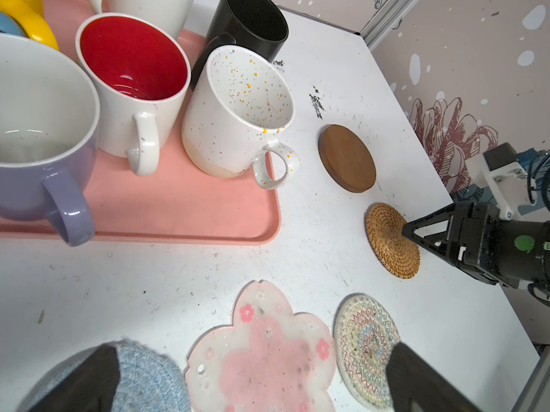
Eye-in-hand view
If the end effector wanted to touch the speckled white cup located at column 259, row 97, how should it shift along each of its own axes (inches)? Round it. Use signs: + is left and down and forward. [0, -2, 10]
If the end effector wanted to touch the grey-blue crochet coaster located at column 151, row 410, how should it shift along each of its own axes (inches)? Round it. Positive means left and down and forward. [3, 5, 2]
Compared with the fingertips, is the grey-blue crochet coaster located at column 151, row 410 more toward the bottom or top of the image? bottom
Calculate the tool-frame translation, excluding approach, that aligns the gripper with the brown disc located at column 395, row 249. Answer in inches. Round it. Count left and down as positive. [-8, 6]
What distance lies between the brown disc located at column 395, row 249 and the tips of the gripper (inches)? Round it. 15
